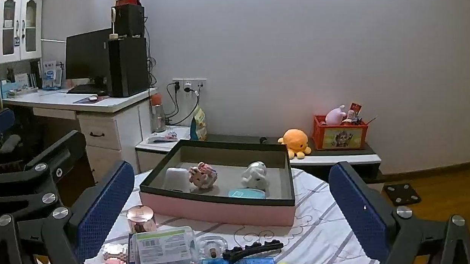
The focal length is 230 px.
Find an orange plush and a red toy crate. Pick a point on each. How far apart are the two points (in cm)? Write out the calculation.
Orange plush: at (295, 141), depth ~ 123.2 cm
Red toy crate: at (340, 134), depth ~ 126.1 cm
Offset across the image ~ 30.0 cm
Depth offset = 126.1 - 123.2 = 2.9 cm
Straight-line distance = sqrt(offset across the image**2 + depth offset**2) = sqrt(30.0**2 + 2.9**2) = 30.1 cm
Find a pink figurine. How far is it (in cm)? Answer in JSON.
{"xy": [201, 175], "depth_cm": 44.9}
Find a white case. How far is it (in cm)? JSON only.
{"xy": [175, 178], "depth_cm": 43.2}
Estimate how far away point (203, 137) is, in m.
1.493
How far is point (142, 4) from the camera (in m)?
1.518
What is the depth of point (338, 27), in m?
1.340
